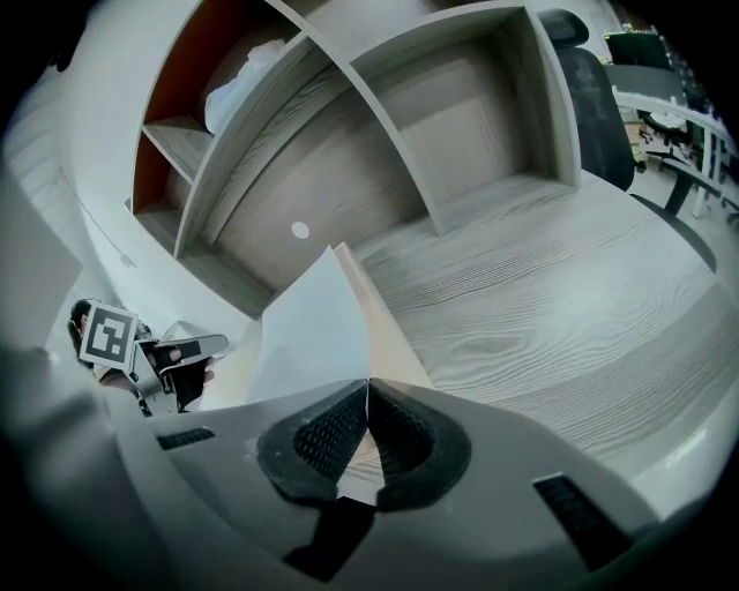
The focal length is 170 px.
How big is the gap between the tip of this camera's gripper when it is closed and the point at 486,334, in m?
0.12

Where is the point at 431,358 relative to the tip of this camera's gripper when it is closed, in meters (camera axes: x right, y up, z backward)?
(0.067, -0.010, -0.051)

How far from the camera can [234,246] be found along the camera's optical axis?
18.59 inches

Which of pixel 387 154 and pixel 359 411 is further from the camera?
pixel 387 154

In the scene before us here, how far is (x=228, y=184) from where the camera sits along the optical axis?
30.9 centimetres

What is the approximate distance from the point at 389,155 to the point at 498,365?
1.204 feet

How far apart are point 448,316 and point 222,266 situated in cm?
66.4

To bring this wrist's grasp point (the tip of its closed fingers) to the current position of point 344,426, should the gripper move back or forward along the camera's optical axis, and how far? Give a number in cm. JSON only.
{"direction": "back", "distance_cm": 2.7}

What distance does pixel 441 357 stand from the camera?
0.15 m

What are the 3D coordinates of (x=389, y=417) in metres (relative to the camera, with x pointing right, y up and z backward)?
(0.011, -0.066, -0.082)

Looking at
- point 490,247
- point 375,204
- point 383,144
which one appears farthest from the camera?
point 375,204

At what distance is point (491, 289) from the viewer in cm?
16.2

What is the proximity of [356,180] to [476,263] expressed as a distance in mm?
286

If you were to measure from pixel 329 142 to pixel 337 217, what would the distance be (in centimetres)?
16.4

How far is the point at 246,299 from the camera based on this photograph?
53.1 centimetres

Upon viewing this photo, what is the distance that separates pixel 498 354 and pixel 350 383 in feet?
0.40

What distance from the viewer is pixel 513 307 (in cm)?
13.7

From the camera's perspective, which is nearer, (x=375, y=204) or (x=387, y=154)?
(x=387, y=154)

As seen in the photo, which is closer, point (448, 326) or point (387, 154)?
point (448, 326)

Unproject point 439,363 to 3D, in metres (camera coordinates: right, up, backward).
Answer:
(0.066, -0.065, -0.149)

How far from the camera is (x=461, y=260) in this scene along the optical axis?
0.21 metres

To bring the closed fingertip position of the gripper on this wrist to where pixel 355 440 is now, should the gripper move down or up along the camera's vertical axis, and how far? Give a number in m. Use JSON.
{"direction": "down", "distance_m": 0.037}

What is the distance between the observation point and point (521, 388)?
97 millimetres

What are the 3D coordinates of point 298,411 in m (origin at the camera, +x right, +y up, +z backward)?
(-0.031, -0.052, -0.065)

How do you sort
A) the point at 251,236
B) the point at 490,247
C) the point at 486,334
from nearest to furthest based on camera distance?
the point at 486,334 → the point at 490,247 → the point at 251,236

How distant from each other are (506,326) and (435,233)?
0.19 meters

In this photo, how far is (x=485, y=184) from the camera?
0.927 feet
